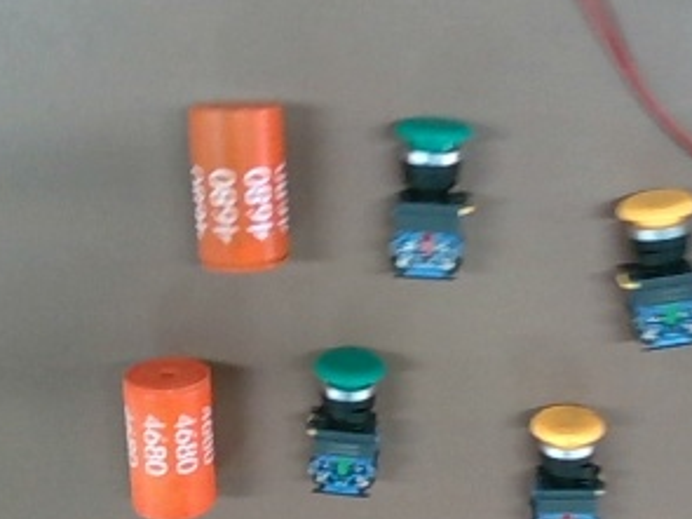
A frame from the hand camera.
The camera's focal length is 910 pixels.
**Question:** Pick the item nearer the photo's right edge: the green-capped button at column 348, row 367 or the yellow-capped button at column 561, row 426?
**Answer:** the yellow-capped button

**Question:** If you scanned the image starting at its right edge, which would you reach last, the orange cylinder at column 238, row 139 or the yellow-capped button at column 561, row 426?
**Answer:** the orange cylinder

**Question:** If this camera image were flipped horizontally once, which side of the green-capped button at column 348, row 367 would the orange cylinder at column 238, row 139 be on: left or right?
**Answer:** right

